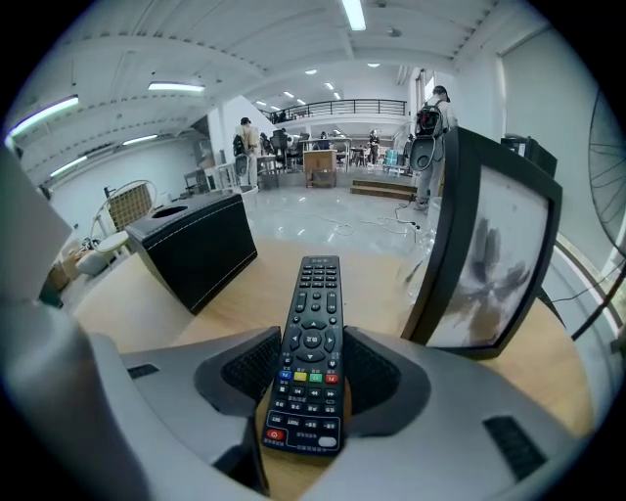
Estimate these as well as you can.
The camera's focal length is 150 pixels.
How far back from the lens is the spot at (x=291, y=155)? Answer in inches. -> About 134.9 inches.
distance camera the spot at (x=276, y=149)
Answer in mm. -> About 3437 millimeters.
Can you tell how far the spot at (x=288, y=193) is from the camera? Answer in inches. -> About 109.1 inches.
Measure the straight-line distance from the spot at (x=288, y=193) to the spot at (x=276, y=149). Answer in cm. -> About 184.1 centimeters.
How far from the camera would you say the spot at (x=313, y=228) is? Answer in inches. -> About 54.0 inches.
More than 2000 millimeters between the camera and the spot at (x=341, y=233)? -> Nope.
